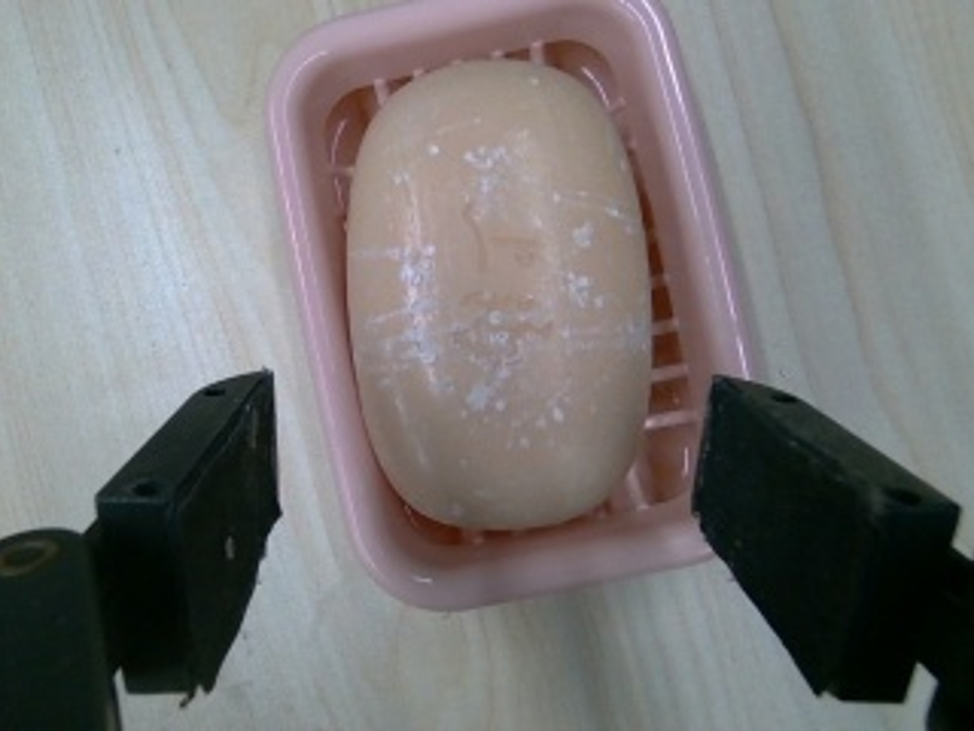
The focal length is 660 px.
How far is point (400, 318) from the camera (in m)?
0.122
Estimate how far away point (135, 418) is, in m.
0.168
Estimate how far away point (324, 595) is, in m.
0.163
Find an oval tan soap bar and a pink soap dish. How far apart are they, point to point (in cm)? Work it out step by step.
Oval tan soap bar: pixel (497, 248), depth ~ 11.9 cm
Pink soap dish: pixel (442, 568), depth ~ 13.0 cm
Gap in the image plane ~ 6.2 cm
Depth gap = 13.0 - 11.9 = 1.1 cm
Distance = sqrt(gap in the image plane**2 + depth gap**2) = sqrt(6.2**2 + 1.1**2) = 6.3 cm
